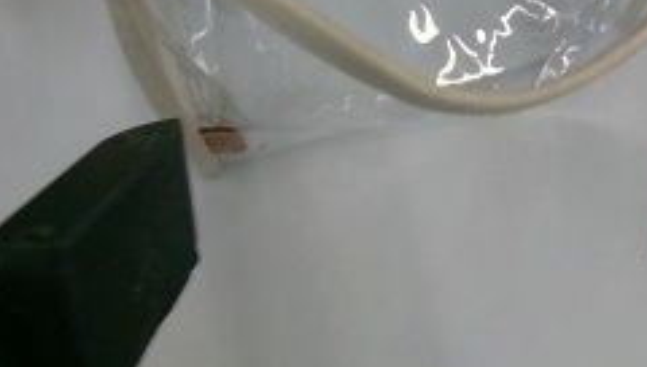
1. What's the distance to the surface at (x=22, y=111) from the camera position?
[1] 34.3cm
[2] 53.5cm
1
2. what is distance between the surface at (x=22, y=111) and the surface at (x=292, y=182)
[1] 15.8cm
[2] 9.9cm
1
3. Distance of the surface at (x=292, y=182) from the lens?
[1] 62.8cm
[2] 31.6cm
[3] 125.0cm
2
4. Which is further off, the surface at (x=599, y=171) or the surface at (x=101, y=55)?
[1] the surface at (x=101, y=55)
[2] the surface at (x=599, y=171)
1
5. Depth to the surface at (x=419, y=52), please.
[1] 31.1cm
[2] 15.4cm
1
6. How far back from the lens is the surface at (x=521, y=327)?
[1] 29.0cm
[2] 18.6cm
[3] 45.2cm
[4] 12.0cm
1
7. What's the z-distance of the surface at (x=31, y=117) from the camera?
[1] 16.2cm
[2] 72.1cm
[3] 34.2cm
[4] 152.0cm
3
